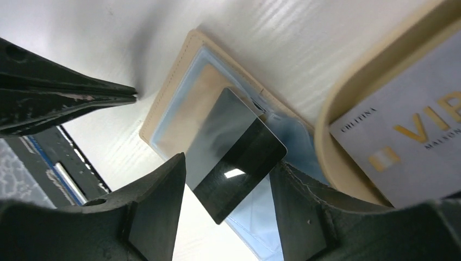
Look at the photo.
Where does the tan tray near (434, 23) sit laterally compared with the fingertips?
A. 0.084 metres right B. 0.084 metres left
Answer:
A
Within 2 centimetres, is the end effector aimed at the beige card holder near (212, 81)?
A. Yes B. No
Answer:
B
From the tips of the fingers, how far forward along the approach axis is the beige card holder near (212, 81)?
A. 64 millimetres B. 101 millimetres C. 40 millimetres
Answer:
C
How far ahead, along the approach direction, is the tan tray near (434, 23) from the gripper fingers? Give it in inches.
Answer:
0.5 inches
